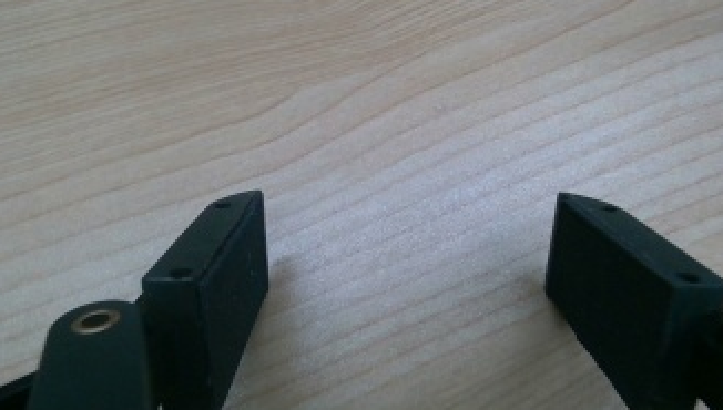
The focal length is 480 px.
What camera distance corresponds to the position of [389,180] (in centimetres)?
12.4

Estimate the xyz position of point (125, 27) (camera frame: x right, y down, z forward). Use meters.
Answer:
(-0.075, -0.056, 0.152)

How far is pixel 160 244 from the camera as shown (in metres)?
0.117

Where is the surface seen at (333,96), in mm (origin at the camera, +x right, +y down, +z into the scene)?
(-8, -31, 137)

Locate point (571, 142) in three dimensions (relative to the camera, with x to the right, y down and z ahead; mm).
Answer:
(56, -17, 128)

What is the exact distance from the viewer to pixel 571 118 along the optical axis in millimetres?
132

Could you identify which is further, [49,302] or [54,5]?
[54,5]

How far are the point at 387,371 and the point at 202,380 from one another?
0.046 meters

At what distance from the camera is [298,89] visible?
13.9 cm

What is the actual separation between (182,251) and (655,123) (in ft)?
0.411

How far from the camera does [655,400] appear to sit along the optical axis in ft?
0.227

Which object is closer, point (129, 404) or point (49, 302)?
point (129, 404)

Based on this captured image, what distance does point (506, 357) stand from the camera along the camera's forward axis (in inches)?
4.08

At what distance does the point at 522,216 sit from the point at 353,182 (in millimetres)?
43

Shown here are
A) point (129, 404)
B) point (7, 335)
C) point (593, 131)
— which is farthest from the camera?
point (593, 131)

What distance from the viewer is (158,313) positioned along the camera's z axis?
0.065 metres

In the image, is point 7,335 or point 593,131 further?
point 593,131

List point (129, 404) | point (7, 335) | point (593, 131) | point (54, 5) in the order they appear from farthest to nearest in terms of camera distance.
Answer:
point (54, 5) > point (593, 131) > point (7, 335) > point (129, 404)

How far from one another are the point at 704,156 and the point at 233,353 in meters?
0.126

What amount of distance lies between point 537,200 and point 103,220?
109 millimetres

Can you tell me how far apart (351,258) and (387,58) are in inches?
2.51

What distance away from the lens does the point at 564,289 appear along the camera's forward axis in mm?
93

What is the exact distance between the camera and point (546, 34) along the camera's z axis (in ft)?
0.481
